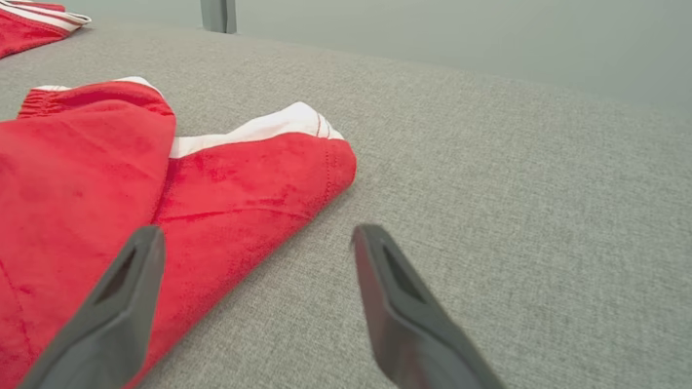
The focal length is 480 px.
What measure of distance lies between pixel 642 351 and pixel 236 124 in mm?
220

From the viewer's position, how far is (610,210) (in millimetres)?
257

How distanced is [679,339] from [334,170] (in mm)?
144

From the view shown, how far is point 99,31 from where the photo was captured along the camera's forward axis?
0.449 metres

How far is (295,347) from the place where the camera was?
0.581 ft

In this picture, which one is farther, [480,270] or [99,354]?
[480,270]

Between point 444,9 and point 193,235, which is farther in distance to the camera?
point 444,9

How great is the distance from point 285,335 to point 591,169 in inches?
7.69

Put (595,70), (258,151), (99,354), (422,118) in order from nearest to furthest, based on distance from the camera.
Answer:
(99,354)
(258,151)
(422,118)
(595,70)

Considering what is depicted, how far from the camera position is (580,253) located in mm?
229

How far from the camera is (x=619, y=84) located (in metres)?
0.657

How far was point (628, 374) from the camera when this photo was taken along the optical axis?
0.603 feet

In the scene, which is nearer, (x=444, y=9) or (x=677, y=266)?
(x=677, y=266)

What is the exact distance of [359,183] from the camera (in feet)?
0.830

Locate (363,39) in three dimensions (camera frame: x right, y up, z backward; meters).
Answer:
(0.023, 0.233, -0.749)

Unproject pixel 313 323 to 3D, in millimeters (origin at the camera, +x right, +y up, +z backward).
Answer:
(-13, -49, -185)

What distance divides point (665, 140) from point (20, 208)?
0.351 metres

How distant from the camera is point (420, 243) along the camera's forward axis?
0.223 meters

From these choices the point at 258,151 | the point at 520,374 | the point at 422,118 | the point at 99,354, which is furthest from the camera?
the point at 422,118

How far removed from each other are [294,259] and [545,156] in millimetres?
162

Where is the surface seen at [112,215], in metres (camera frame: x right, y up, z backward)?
(-0.091, -0.009, -0.177)

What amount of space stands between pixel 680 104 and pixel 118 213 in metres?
0.670

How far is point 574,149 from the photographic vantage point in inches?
11.88
